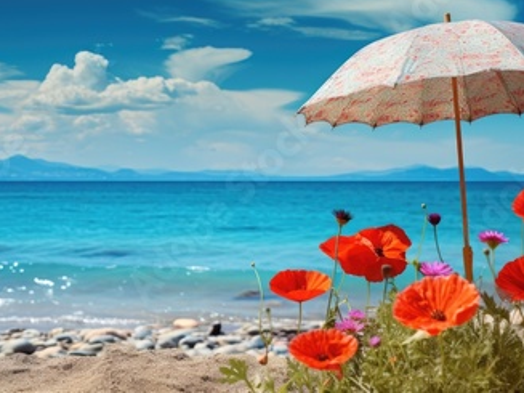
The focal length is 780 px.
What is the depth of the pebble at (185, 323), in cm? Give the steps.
Opposite edges: (172, 323), (199, 323)
True span: about 30.9 cm
Apparent span = 199 - 172 = 27 px
Distance from the camera = focal length * true span / apparent span = 780 * 30.9 / 27 = 892.7 cm
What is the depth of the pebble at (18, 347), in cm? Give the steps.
Opposite edges: (5, 345), (36, 347)
True span: about 27.9 cm
Apparent span = sqrt((36 - 5)^2 + (347 - 345)^2) = 31 px
Distance from the camera = focal length * true span / apparent span = 780 * 27.9 / 31 = 702.0 cm
